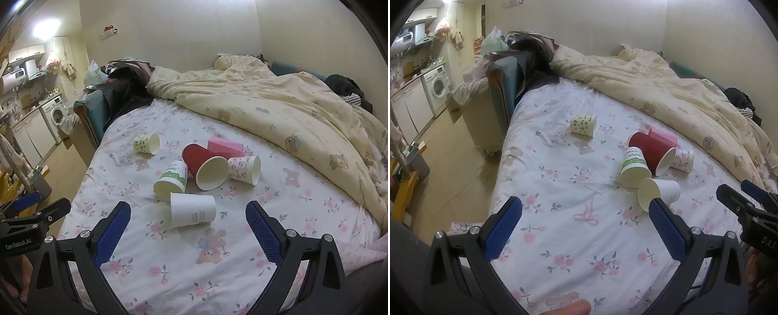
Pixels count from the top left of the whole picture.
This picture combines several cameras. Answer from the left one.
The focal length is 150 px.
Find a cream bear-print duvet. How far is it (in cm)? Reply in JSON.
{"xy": [279, 106], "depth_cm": 50.6}
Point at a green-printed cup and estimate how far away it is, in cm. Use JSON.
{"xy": [171, 180], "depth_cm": 30.3}
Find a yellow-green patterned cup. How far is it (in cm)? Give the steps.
Pixel: (146, 144)
Edges: (132, 144), (160, 144)
Size in pixels = 160 - 132 = 28 px
Actual size ≈ 9.1 cm
Depth = focal length · actual size / size in pixels = 150 · 9.1 / 28 = 48.8 cm
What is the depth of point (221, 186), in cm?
35.3
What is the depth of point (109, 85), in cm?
68.4
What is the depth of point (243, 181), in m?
0.337
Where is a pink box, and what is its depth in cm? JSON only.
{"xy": [226, 146], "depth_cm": 39.0}
